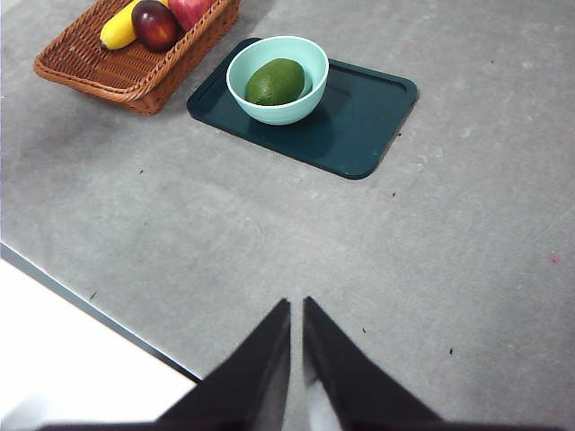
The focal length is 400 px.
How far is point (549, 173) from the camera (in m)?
0.432
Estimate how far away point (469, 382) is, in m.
0.338
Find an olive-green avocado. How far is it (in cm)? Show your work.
Pixel: (276, 82)
Endpoints: (248, 82), (304, 82)
Size in pixels = 304 − 248 = 56 px
Physical size ≈ 6.5 cm
Distance = focal length × physical size / size in pixels = 400 × 6.5 / 56 = 46.4 cm
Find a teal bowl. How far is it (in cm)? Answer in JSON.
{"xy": [306, 56], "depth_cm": 49.6}
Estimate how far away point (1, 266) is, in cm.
45.1
